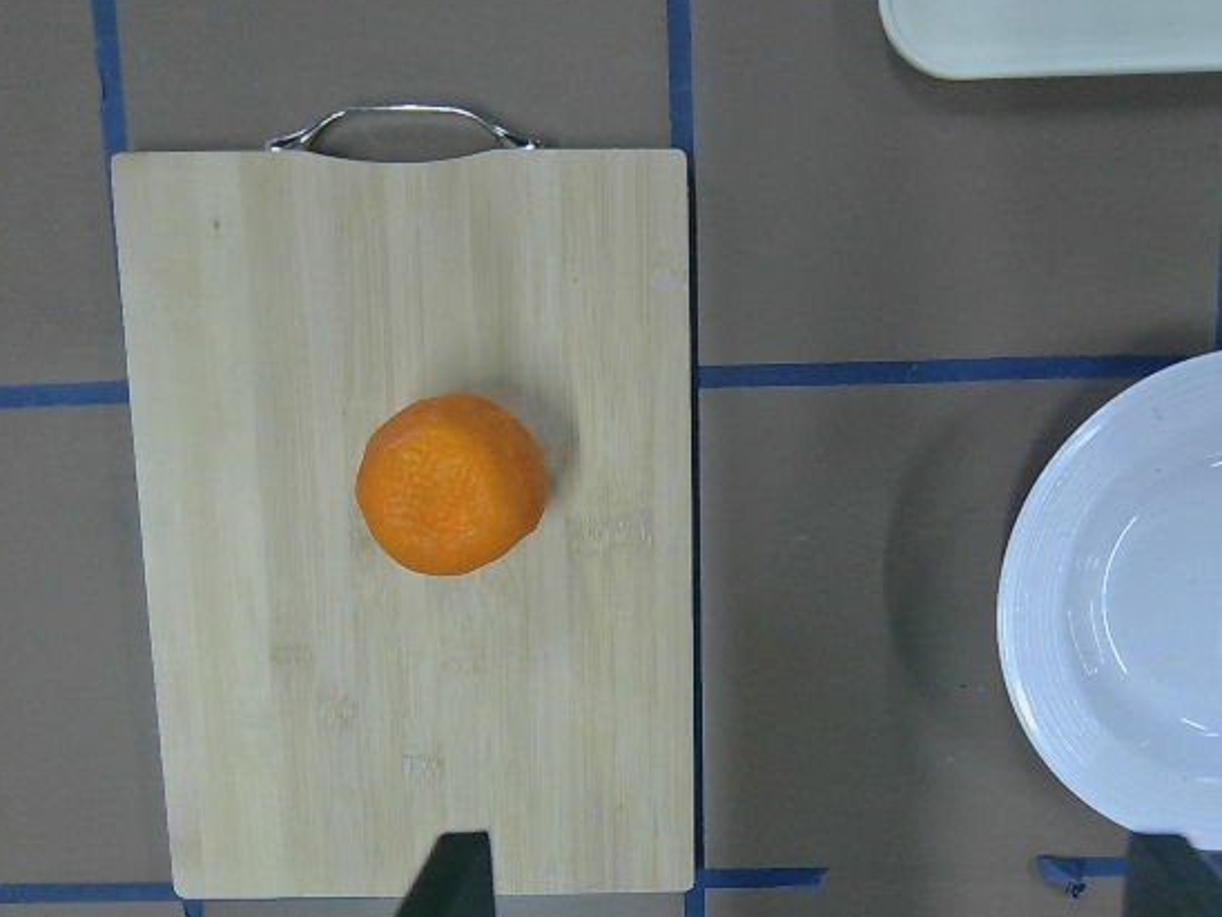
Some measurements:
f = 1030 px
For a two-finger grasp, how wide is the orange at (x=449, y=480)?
around 7.3 centimeters
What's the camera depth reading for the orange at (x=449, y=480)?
around 38.8 centimeters
